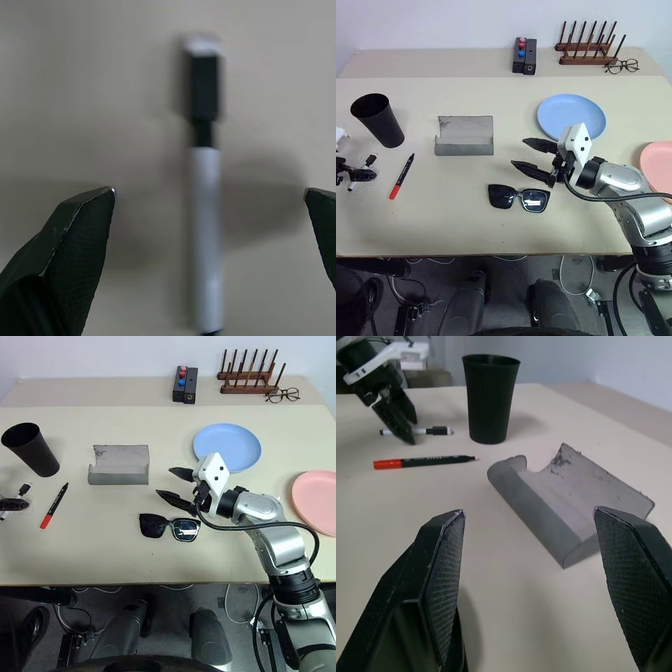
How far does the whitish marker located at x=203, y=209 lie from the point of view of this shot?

The whitish marker located at x=203, y=209 lies at roughly 99 millimeters from the camera.

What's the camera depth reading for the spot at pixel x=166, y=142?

The image puts the spot at pixel x=166, y=142 at a depth of 98 millimeters.

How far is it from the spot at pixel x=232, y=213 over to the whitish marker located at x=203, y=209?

The vector from the spot at pixel x=232, y=213 to the whitish marker located at x=203, y=209 has a length of 11 millimeters.

